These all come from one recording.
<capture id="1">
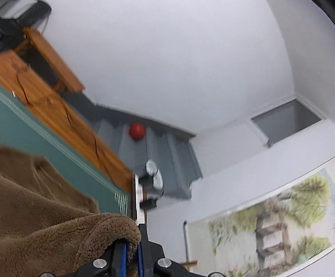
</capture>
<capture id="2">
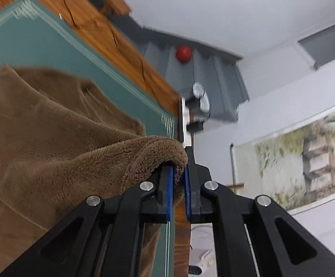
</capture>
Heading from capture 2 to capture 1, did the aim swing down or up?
up
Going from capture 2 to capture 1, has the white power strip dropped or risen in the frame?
dropped
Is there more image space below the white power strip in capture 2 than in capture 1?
yes
